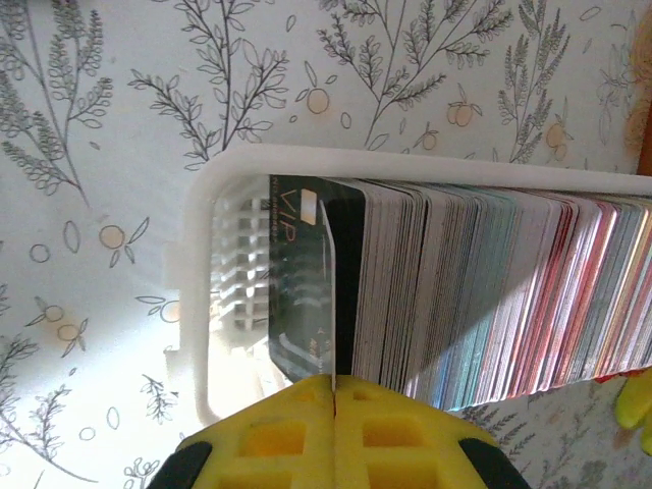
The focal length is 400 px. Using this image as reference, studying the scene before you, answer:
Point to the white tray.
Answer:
(199, 307)

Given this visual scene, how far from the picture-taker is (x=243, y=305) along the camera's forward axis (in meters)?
0.165

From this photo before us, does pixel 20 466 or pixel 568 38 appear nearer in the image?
pixel 20 466

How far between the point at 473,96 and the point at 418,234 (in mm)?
95

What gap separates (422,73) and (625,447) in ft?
1.302

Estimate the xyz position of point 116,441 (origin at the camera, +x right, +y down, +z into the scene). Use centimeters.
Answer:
(-9.0, 8.3, 16.6)

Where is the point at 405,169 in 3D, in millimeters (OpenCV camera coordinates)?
(26, -25, 133)

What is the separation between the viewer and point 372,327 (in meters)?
0.117

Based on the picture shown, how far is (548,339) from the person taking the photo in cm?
16.0

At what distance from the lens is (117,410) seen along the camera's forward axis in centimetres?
16.2

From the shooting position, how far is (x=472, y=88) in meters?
0.174

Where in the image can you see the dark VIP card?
[303,276]

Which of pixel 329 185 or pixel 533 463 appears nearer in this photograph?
pixel 329 185

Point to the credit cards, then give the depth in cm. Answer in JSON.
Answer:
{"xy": [489, 295], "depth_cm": 13.6}

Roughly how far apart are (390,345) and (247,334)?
0.072 meters

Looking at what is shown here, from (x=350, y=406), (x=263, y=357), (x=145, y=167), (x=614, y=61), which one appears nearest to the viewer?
(x=350, y=406)

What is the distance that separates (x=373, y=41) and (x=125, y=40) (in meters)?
0.086

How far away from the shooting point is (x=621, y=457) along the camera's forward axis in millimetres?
364

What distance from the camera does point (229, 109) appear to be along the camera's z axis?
14.0cm

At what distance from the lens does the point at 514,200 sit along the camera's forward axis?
13.1cm
